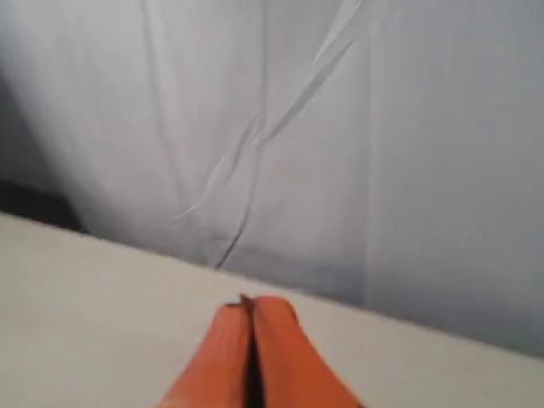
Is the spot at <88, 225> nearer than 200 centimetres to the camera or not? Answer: yes
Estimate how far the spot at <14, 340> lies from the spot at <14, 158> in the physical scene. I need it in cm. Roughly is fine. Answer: 41
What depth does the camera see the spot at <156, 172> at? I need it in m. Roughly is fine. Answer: 0.86
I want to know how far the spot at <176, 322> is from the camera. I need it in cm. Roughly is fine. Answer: 75
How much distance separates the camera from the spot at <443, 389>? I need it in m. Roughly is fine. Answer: 0.66
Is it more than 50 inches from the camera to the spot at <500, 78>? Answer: no
